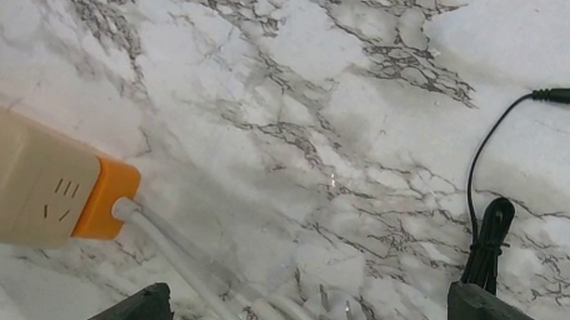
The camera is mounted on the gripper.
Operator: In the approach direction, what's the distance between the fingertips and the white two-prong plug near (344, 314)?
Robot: Looks like 4.4 cm.
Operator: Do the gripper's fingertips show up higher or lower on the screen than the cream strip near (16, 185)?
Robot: In the 2D image, the gripper's fingertips appear lower than the cream strip near (16, 185).
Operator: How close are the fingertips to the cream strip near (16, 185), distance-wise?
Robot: Roughly 16.0 cm.
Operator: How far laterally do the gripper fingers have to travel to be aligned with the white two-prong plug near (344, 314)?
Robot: Just about 1.2 cm to the right.
